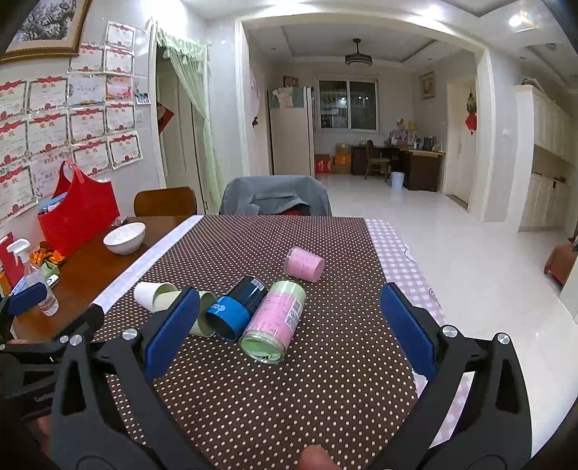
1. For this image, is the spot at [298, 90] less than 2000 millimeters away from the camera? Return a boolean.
false
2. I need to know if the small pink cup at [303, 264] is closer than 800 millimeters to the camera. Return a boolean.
true
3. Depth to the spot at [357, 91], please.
about 4134 millimeters
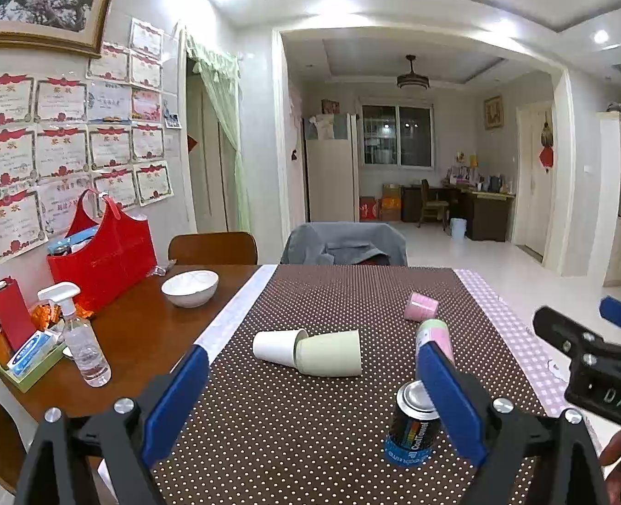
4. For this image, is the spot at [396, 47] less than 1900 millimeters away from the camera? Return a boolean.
false
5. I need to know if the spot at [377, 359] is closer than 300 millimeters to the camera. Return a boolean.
false
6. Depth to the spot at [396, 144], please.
about 4745 millimeters
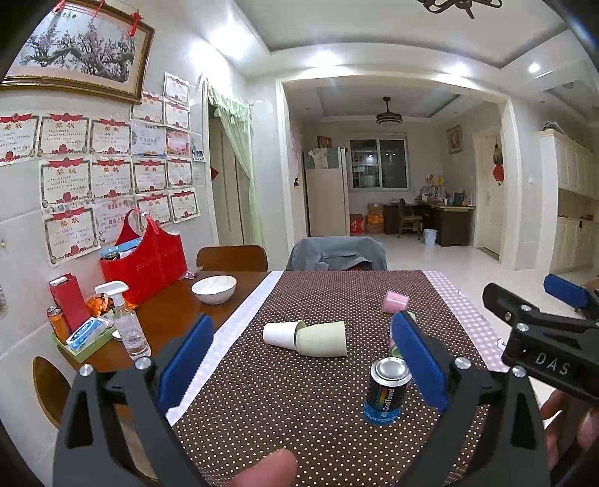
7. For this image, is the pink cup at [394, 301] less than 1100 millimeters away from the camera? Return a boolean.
true
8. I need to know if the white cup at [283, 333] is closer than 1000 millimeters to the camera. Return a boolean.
true
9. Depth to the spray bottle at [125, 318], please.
about 427 millimeters
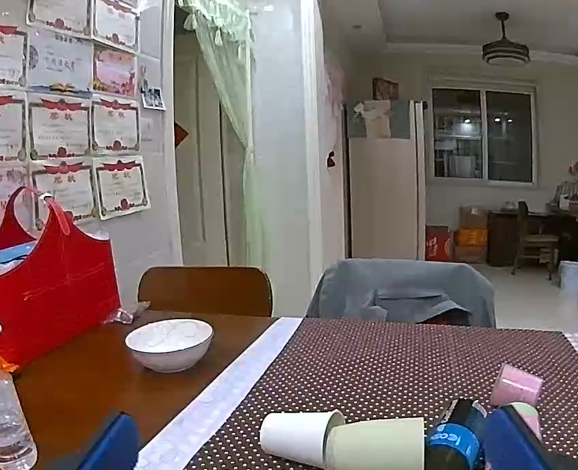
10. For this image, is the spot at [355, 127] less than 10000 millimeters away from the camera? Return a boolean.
true
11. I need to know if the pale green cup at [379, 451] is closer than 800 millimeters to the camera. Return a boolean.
true
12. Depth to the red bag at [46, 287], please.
about 825 millimeters
